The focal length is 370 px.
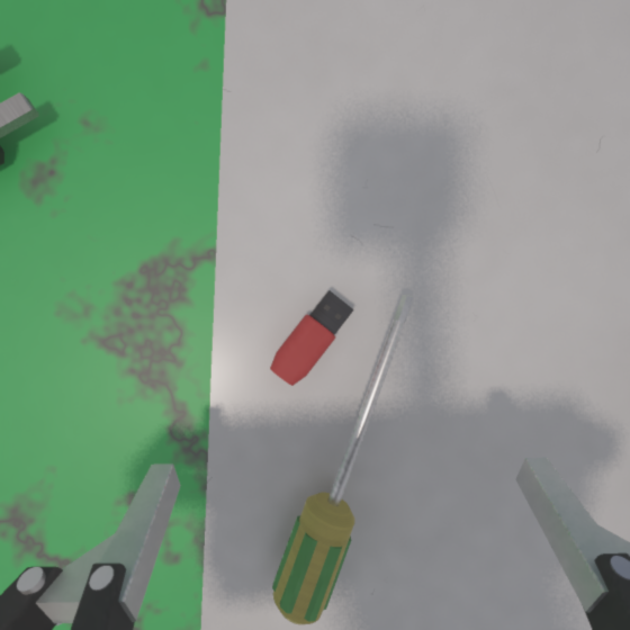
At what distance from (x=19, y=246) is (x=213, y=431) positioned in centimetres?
9.6

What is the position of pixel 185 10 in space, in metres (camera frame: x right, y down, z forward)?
(-0.047, -0.111, 0.135)

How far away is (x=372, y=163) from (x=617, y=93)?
0.108 metres

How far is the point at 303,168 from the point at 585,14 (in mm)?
132

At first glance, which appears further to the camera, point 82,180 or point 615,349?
point 615,349

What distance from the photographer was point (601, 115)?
0.152 meters

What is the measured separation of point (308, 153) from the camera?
0.141 m

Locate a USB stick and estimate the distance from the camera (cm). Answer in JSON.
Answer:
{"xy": [311, 339], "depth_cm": 13.3}

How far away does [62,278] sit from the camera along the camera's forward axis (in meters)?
0.134

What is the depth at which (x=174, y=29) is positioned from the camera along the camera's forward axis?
0.135m

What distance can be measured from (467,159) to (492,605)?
185 millimetres

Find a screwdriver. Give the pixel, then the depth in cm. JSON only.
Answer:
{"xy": [329, 514], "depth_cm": 12.9}

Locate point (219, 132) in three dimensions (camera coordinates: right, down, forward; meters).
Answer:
(-0.035, -0.068, 0.138)

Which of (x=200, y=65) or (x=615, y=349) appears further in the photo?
(x=615, y=349)

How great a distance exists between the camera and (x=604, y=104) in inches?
5.99

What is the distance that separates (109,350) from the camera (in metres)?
0.136

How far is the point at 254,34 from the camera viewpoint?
0.137 metres

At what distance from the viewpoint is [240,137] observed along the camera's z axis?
0.138 metres
